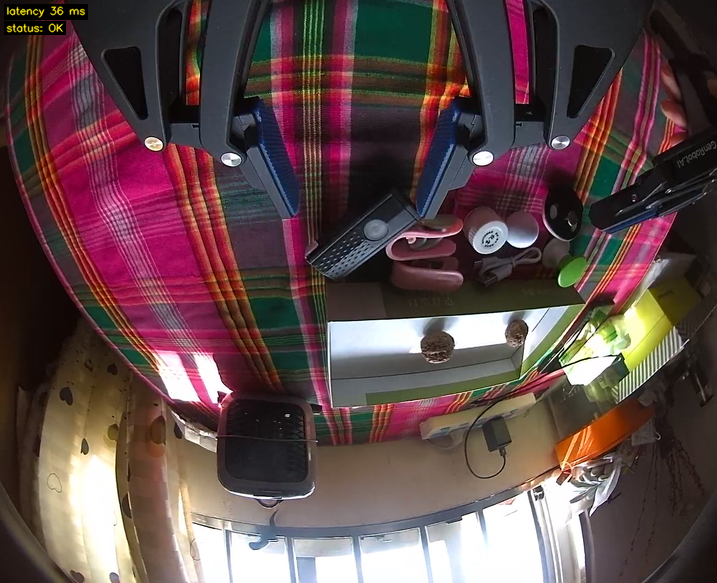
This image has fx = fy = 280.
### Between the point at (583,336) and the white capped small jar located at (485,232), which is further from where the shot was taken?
The point at (583,336)

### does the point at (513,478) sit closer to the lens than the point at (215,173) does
Nope

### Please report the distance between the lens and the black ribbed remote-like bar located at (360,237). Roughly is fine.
15 cm

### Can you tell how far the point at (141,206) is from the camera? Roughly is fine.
13 cm

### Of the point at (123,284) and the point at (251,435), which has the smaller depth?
The point at (123,284)

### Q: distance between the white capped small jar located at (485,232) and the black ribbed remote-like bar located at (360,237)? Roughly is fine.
8 cm

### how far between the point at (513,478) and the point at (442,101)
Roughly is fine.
71 cm

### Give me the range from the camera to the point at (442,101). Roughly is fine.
12 cm

